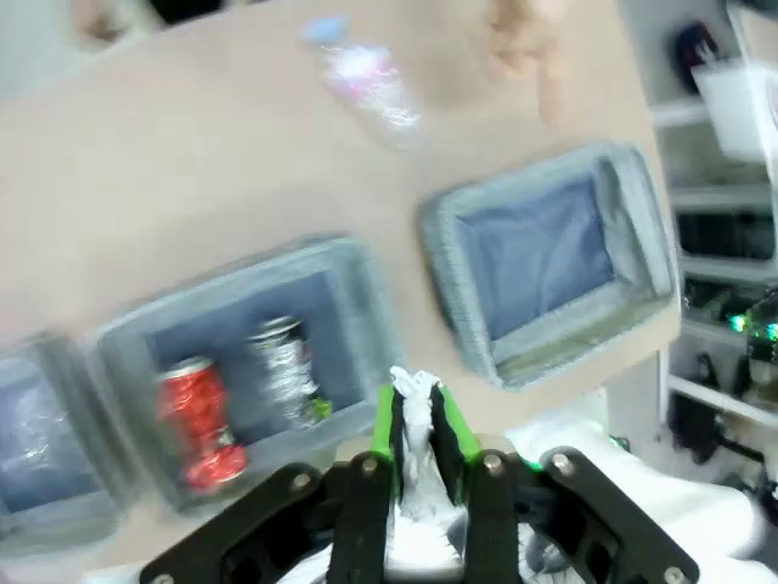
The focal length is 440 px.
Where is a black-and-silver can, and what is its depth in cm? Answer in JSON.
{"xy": [280, 341], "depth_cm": 40.7}
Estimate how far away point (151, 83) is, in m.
0.384
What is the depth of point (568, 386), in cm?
56.9
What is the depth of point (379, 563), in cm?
7.6
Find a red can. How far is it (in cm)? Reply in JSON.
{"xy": [192, 389], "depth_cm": 39.3}
